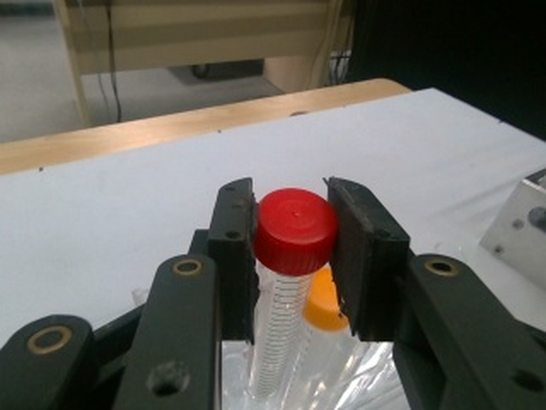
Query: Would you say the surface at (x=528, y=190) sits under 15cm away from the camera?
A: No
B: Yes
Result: A
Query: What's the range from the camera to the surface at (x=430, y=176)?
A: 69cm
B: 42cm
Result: B
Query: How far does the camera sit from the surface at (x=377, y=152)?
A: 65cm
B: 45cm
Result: B
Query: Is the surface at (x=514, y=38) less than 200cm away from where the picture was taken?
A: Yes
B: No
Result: A
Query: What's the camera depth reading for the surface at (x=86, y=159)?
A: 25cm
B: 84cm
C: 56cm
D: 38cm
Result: D
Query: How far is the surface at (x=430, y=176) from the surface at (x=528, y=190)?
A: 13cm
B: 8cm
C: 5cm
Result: A
